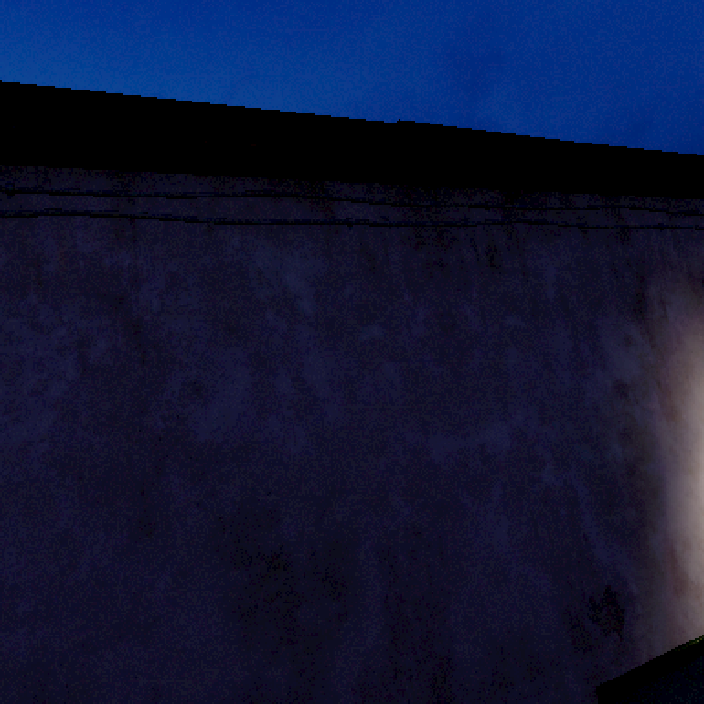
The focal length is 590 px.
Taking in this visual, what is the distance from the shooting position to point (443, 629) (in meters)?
2.29

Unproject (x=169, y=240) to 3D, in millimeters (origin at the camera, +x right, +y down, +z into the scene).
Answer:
(-669, -416, 2151)

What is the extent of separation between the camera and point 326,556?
85.1 inches

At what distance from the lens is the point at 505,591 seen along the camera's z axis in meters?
2.43

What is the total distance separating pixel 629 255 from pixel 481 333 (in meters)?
1.18

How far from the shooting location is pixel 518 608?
244 centimetres

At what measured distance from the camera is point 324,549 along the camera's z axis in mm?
2164

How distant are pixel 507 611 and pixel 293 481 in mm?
1046

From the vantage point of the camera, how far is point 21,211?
1.95 m

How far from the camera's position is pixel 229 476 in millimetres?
2080

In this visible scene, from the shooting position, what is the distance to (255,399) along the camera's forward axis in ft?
7.11

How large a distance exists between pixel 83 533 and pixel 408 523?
1142mm

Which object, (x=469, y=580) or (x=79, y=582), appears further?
(x=469, y=580)

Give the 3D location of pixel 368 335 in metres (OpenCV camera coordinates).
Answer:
(0.07, -0.07, 2.41)

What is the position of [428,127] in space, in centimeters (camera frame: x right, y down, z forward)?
(36, -105, 264)

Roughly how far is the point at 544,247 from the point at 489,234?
0.34m

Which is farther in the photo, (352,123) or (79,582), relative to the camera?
(352,123)

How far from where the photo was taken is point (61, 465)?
1.88 meters

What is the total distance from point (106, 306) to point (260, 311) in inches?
21.0

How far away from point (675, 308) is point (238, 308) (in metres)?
2.47

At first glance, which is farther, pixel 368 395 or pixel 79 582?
pixel 368 395

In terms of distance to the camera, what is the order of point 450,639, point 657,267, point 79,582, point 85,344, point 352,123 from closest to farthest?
point 79,582
point 85,344
point 450,639
point 352,123
point 657,267

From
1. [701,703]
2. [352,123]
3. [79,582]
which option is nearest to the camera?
[79,582]
